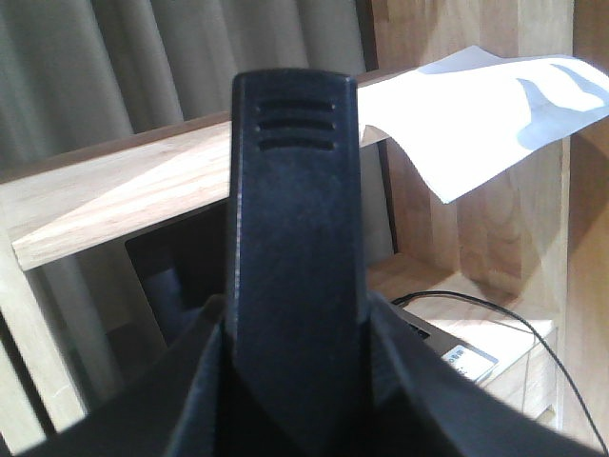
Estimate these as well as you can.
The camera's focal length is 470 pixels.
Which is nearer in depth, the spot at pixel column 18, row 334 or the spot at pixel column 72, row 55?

the spot at pixel column 18, row 334

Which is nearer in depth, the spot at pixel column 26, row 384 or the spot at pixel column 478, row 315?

the spot at pixel column 26, row 384

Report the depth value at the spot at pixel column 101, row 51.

61.3 centimetres

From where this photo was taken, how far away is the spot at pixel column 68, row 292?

64.5 centimetres

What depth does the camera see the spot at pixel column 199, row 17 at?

66.6 centimetres

